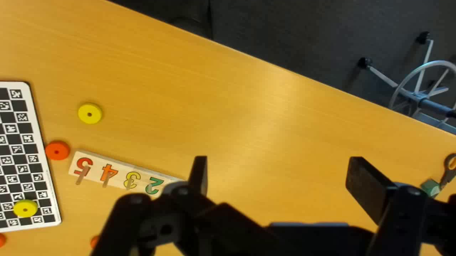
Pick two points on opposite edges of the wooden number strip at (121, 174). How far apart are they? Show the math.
Real size ≈ 18.3 cm
Opposite edges: (70, 165), (167, 183)
Apparent size = √((167 - 70)² + (183 - 165)²) = 99 px
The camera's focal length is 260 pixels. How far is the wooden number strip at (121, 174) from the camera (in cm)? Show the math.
Distance from the camera = focal length · real size / apparent size = 260 · 18.3 / 99 = 48.1 cm
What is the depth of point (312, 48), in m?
1.480
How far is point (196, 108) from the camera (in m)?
0.494
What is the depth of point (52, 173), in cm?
49.6
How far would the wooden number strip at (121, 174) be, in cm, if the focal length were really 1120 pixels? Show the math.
Distance from the camera = focal length · real size / apparent size = 1120 · 18.3 / 99 = 207.0 cm
